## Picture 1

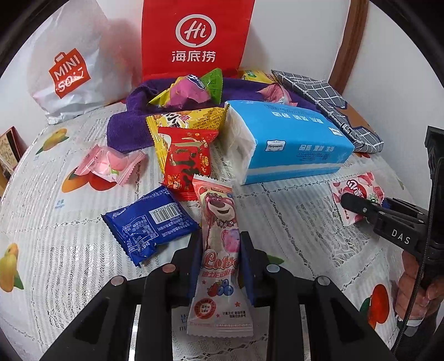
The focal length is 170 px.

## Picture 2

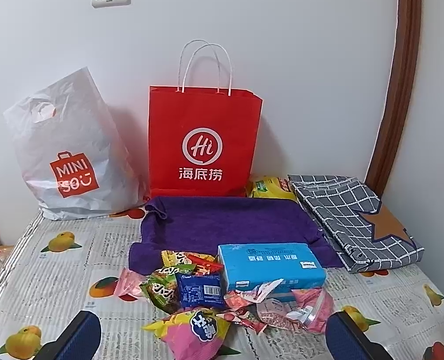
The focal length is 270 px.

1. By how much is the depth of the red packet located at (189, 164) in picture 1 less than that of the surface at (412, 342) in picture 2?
16.0 cm
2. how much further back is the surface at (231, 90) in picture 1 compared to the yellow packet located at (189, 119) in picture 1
Roughly 18.6 cm
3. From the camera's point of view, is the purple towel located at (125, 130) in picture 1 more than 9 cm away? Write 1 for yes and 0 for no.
1
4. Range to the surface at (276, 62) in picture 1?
Roughly 41.2 cm
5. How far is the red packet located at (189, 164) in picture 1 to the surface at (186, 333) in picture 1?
Roughly 12.6 cm
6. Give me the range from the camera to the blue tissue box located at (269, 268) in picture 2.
Roughly 36.8 cm
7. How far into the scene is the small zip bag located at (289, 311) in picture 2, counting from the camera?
Roughly 31.8 cm
